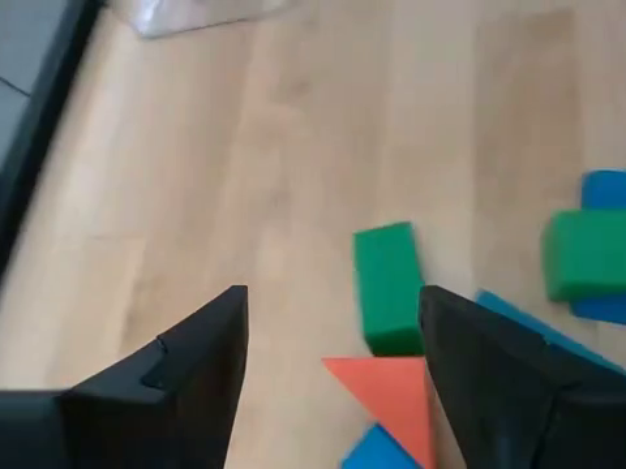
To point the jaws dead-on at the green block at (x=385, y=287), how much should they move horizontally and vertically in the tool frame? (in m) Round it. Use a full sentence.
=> The sideways and vertical offset from the gripper's axis to the green block at (x=385, y=287) is 0.03 m right and 0.03 m down.
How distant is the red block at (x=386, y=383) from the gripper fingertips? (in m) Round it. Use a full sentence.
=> The separation between the fingertips and the red block at (x=386, y=383) measures 0.07 m.
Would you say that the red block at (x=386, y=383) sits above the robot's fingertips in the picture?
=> No.
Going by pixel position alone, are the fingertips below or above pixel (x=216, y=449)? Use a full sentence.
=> In the image, the fingertips are above pixel (x=216, y=449).
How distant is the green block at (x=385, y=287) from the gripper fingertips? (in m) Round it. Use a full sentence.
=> The separation between the fingertips and the green block at (x=385, y=287) measures 0.08 m.
